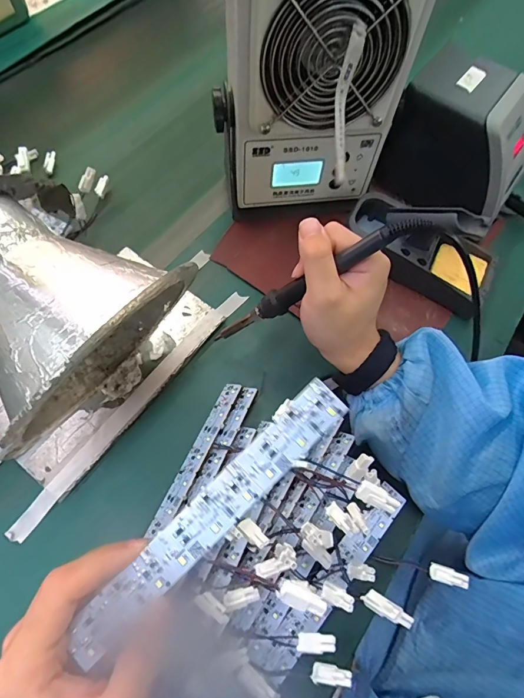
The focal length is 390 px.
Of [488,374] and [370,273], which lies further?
[488,374]

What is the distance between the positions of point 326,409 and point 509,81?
417 millimetres

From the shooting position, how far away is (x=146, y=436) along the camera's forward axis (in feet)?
1.155

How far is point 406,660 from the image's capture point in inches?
14.34

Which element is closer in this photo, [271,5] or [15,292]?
[15,292]

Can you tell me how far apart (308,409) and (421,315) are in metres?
0.270

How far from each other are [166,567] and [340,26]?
0.391 metres

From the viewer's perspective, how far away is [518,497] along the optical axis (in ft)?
0.989

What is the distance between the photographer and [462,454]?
0.970 ft

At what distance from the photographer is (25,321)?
0.213 metres

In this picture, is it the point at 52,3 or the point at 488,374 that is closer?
the point at 488,374

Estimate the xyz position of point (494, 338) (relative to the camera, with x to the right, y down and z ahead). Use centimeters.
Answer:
(25.1, -1.2, 41.7)

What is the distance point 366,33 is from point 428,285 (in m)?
0.232

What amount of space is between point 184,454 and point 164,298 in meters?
0.139

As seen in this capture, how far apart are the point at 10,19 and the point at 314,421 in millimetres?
768

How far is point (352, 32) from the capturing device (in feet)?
0.955

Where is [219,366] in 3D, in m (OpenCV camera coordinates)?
(-0.042, 0.017, 0.381)

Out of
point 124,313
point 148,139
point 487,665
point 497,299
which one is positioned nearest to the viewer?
point 124,313

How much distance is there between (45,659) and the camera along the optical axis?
0.599ft

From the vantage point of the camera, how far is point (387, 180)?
0.492 meters

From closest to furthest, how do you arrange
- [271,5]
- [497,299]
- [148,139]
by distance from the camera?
[271,5] < [497,299] < [148,139]

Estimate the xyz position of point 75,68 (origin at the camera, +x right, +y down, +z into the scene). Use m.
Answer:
(-0.291, -0.437, 0.603)

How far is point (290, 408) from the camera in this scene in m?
0.216
